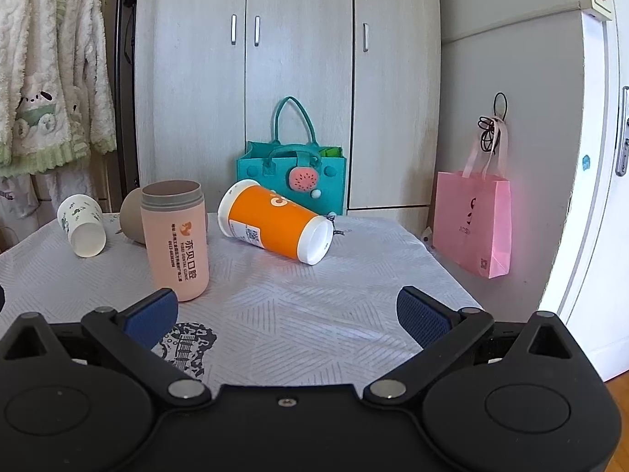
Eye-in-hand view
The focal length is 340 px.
[request] Would the orange cup located at (x=257, y=215) have to move rightward in the image to sit directly above or below the white printed cup located at (x=79, y=213)? Answer in JSON.
[reply] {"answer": "no"}
[request] In the camera image, which one lacks the other on its right side: the white printed cup located at (x=79, y=213) or the orange cup located at (x=257, y=215)? Answer in JSON.
[reply] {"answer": "the orange cup"}
